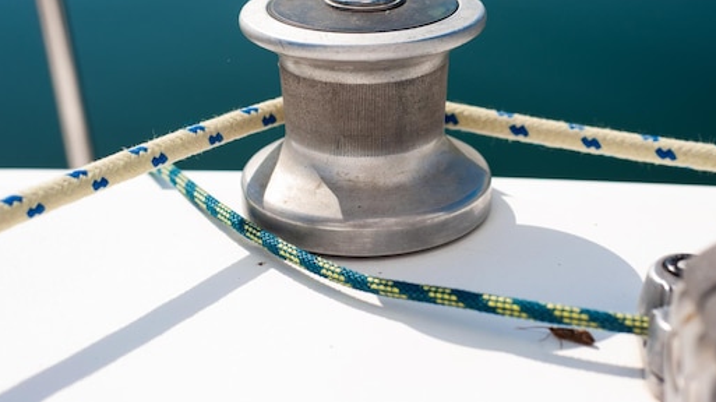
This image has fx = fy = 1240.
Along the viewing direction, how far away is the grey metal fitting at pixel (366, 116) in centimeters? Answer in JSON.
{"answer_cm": 50.3}
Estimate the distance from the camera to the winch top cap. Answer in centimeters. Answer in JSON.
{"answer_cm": 49.8}
